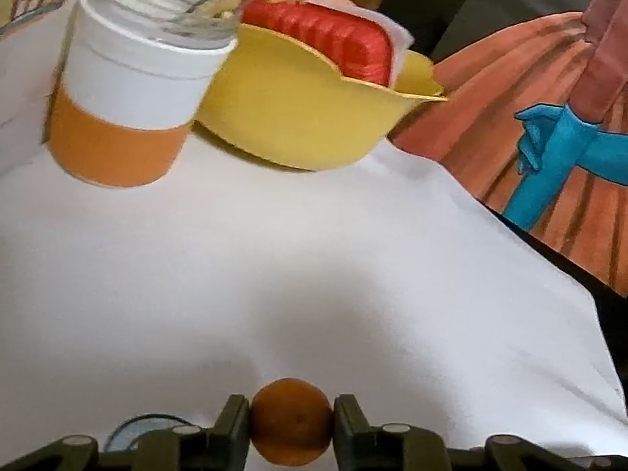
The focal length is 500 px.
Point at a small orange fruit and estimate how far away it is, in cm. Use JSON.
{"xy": [291, 424], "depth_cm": 14.4}
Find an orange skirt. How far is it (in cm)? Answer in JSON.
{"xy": [618, 231], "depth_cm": 75.2}
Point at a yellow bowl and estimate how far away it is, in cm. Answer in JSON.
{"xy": [280, 99], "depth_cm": 28.5}
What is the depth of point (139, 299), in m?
0.220
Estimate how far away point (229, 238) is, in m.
0.279
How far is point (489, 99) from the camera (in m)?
0.662
